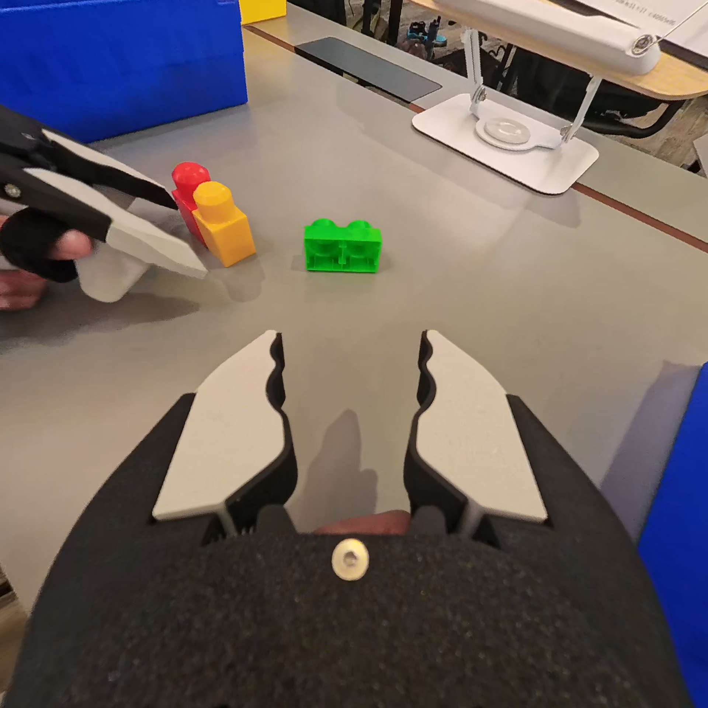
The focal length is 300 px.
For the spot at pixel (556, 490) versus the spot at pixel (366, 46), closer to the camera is the spot at pixel (556, 490).
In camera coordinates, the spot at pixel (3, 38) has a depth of 24.5 centimetres.
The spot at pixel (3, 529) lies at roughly 15.6 centimetres from the camera.
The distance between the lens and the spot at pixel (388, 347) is 23.2 centimetres.
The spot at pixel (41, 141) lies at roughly 18.7 centimetres from the camera.
